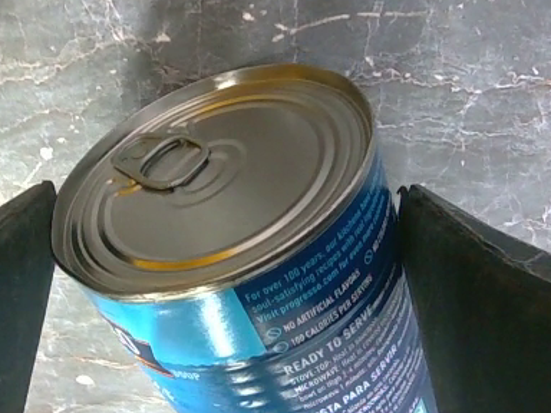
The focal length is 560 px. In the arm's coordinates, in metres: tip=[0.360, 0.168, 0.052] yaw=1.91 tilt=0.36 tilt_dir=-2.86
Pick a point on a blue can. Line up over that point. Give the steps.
Blue can: pixel (225, 225)
Spot straight below the gripper: (229, 204)
Gap right in the picture ≈ -0.001 m
Gap up in the picture ≈ 0.013 m (as if seen from straight overhead; perspective puts the point's pixel below the landing spot)
Picture right, in the arm's axes = (cos(yaw), sin(yaw)) = (cos(1.91), sin(1.91)) = (-0.333, 0.943)
Picture up, in the arm's axes = (-sin(yaw), cos(yaw)) = (-0.943, -0.333)
Move = gap right × picture right + gap up × picture up = -0.001 × (-0.333, 0.943) + 0.013 × (-0.943, -0.333) = (-0.012, -0.005) m
New position = tip + move = (0.360, 0.168) + (-0.012, -0.005) = (0.348, 0.163) m
Length of the move = √((-0.012)² + (-0.005)²) = 0.013 m
Already lined up (within 0.02 m)? 0.013 < 0.02, so yes
